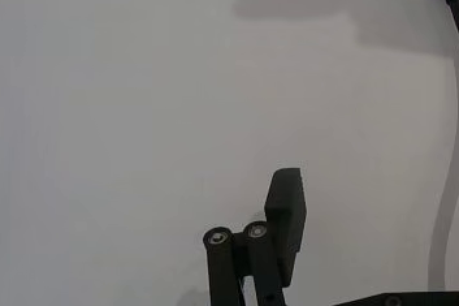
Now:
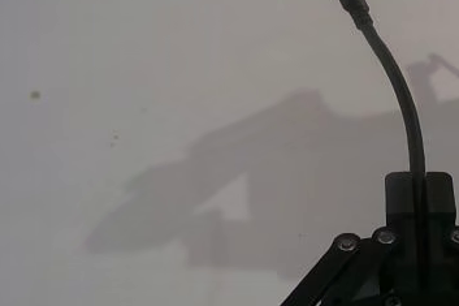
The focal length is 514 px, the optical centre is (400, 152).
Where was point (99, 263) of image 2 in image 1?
[104, 107]
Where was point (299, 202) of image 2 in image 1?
[352, 42]
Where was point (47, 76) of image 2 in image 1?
out of view
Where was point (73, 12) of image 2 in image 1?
out of view
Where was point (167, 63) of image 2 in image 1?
out of view
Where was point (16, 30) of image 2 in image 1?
out of view
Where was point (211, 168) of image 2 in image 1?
out of view
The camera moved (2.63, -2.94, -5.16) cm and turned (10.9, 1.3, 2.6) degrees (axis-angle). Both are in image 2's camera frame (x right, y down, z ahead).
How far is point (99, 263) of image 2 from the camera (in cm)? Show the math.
Match in image 1: (104, 107)
Lens distortion: small
Corrected for the turn = (104, 107) rotated by (-10.9, -1.3, -2.6) degrees = (87, 219)
Parallax in y = 219 - 263 = -44 px
Pixels from centre = 219 - 152 = 67 px
Depth = (focal length × move down - pixels from centre × move ahead) / parallax = (514 × (-2.94) - 67 × (-5.16)) / (-44) = (-1511.16 - (-345.72)) / (-44) = -1165.44 / (-44) = 26.5 cm
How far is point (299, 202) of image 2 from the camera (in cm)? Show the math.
Match in image 1: (352, 42)
Lens distortion: small
Corrected for the turn = (352, 42) rotated by (-10.9, -1.3, -2.6) degrees = (339, 144)
Parallax in y = 144 - 202 = -58 px
Pixels from centre = 144 - 152 = -8 px
Depth = (focal length × move down - pixels from centre × move ahead) / parallax = (514 × (-2.94) - (-8) × (-5.16)) / (-58) = (-1511.16 - 41.28) / (-58) = -1552.44 / (-58) = 26.8 cm
